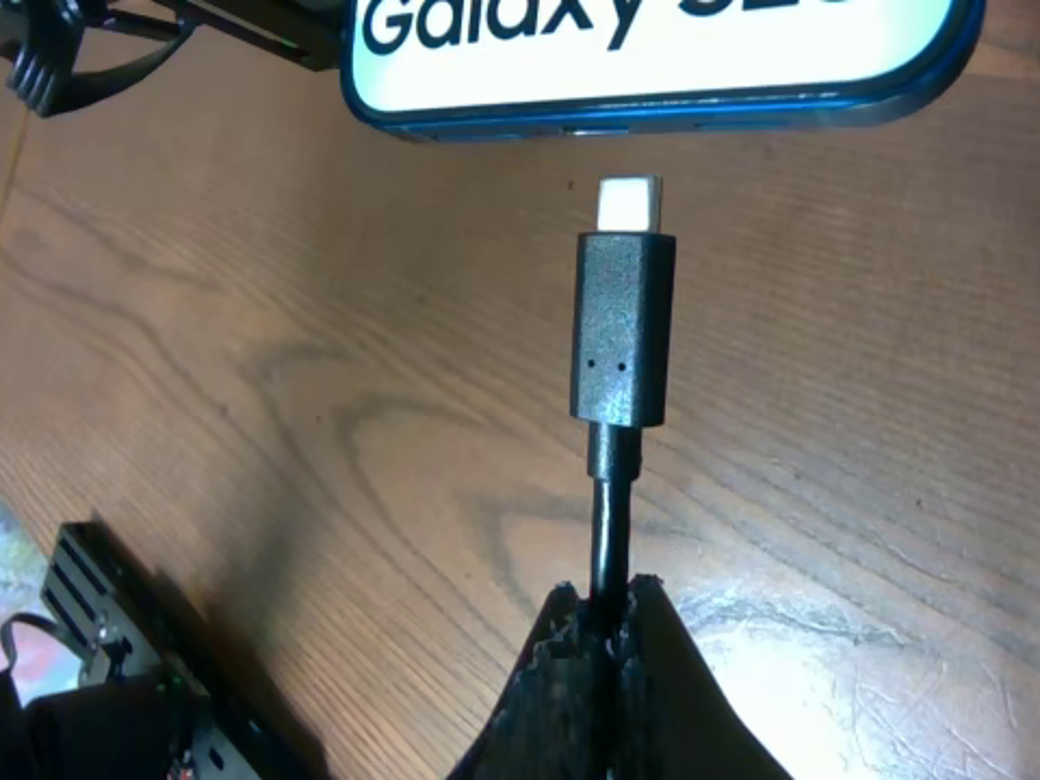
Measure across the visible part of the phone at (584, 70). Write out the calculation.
True size ≈ 7.1 cm
Opposite edges: (343, 70), (960, 70)
Size in pixels = 960 - 343 = 617 px
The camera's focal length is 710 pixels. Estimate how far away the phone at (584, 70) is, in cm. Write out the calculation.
Distance from the camera = focal length · true size / size in pixels = 710 · 7.1 / 617 = 8.2 cm
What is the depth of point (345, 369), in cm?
38.3
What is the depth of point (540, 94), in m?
0.078
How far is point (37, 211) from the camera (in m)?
0.650
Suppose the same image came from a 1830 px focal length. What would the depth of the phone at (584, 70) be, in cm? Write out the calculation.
Distance from the camera = focal length · true size / size in pixels = 1830 · 7.1 / 617 = 21.1 cm
